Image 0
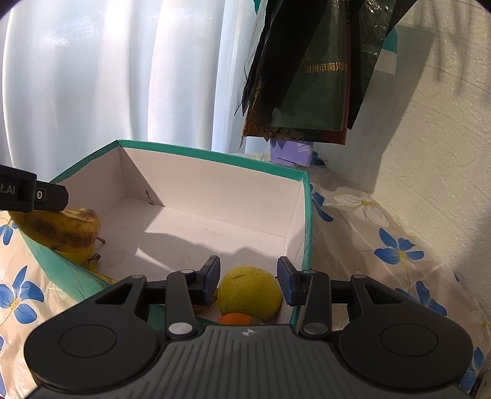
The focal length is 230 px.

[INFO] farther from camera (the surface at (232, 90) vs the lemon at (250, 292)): The surface at (232, 90).
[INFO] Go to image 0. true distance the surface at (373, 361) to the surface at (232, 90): 51.5 centimeters.
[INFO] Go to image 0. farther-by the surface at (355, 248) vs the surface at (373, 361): 28.3 centimeters.
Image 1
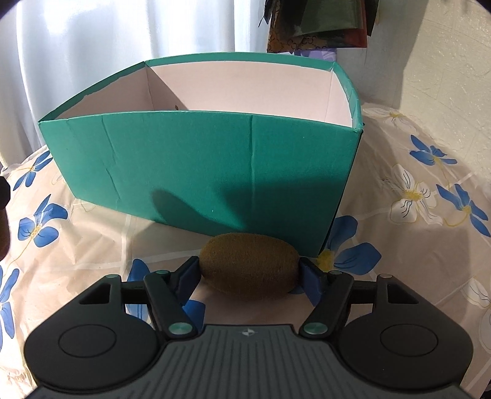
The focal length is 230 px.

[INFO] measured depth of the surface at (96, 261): 16.9 centimeters.
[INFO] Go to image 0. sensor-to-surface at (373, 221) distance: 38.4 centimeters.
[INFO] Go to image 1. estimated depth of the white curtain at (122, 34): 32.0 centimeters.
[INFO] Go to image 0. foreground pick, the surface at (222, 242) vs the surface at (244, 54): The surface at (222, 242).
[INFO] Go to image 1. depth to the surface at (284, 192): 13.3 centimeters.
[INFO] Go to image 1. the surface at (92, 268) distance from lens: 16.3 centimeters.
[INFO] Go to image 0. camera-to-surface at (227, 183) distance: 30.3 centimeters.
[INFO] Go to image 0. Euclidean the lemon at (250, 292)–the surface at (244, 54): 45.7 centimeters.
